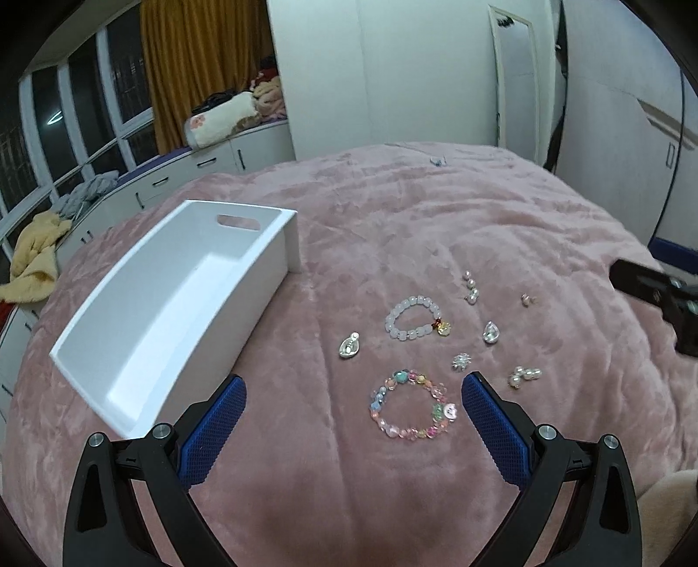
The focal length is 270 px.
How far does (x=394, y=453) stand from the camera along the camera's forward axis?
20.5 centimetres

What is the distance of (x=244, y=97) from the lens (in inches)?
43.65

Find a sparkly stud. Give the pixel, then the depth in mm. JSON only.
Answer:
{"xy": [461, 362], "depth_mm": 259}

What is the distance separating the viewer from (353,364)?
26.9 centimetres

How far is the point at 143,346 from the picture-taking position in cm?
26.8

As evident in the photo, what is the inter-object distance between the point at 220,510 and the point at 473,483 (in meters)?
0.224

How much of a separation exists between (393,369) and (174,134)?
2245 millimetres

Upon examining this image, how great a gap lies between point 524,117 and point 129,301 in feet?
6.611

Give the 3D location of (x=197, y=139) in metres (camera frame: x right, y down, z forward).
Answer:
(-0.882, -0.923, 1.136)

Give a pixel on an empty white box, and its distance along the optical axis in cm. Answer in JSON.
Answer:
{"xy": [175, 305], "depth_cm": 31.8}

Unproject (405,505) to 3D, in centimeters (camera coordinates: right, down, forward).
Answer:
(4.5, 17.0, 17.2)

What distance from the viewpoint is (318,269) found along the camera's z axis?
1.217 ft

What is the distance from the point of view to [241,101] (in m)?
1.104

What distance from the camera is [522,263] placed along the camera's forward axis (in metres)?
0.344

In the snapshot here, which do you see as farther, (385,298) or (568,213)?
(568,213)

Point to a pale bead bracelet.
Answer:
[412, 323]

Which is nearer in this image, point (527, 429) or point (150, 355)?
point (527, 429)

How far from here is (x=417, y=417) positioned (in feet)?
0.747

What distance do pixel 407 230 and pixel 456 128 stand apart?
126.2 centimetres

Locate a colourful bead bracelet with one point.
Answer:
[412,404]

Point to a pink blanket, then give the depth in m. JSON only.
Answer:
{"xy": [393, 227], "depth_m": 0.428}

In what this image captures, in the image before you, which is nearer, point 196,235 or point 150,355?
point 150,355

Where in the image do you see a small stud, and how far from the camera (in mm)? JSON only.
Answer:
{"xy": [527, 299], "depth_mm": 298}
